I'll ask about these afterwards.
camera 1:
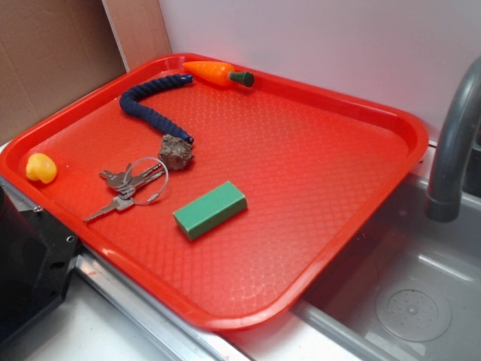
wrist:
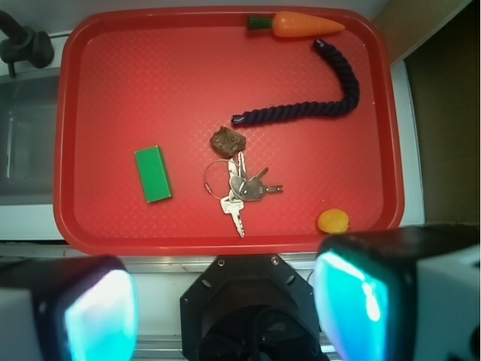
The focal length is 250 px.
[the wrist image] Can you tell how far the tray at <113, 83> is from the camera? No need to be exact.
313 mm
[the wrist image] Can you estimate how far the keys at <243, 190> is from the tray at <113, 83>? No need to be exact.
217 mm
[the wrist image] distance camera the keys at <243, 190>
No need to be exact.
300 mm
